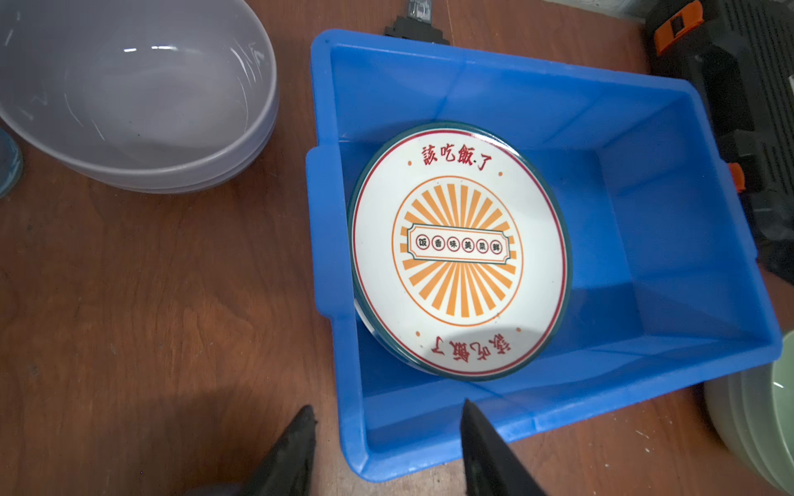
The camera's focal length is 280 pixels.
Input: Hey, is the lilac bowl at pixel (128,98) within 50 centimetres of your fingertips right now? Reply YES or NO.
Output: YES
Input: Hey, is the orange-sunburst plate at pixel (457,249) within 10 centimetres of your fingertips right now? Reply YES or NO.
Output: NO
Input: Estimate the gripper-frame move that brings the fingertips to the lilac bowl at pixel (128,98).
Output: 20.4 centimetres to the left, 9.5 centimetres up and 19.3 centimetres forward
